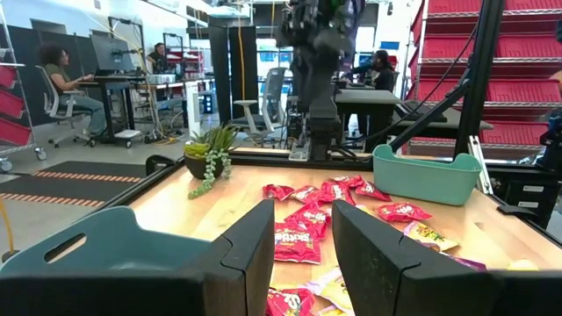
How far are the pincers' tips from the red packet at x=297, y=242, in centimetres? Reply in plain English.

The straight-line distance between the gripper tips and the red packet at x=297, y=242 is 30.3 cm.

how much distance between gripper fingers and the candy at x=400, y=211
Answer in centimetres. Reply in plain English.

The gap from the gripper tips to the candy at x=400, y=211 is around 44.2 cm.

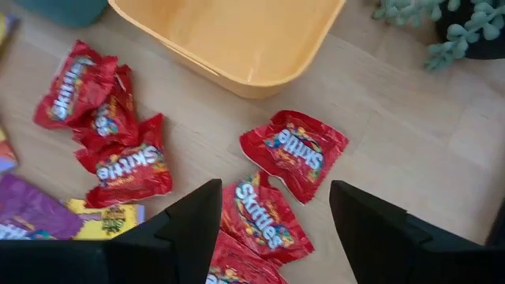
How far are the pincers' tips from the purple packet at x=35, y=218, in centimetres? Reply in plain English.

The straight-line distance between the gripper tips and the purple packet at x=35, y=218 is 21.5 cm.

how much distance between gripper fingers and the crinkly red candy packet at x=258, y=219
Answer in centimetres. Reply in plain English.

The gap from the gripper tips to the crinkly red candy packet at x=258, y=219 is around 10.8 cm.

